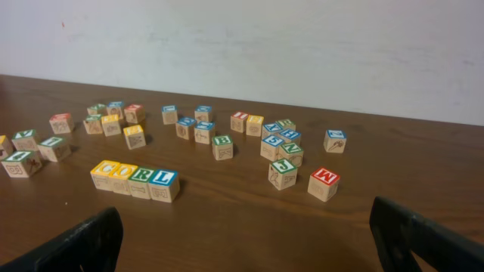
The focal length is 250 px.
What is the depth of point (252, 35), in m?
0.56
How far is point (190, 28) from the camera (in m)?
0.59
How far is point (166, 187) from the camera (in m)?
0.32
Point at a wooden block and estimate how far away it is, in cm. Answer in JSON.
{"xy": [323, 178], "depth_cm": 33.1}
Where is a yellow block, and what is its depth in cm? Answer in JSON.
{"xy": [107, 167], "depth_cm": 34.9}
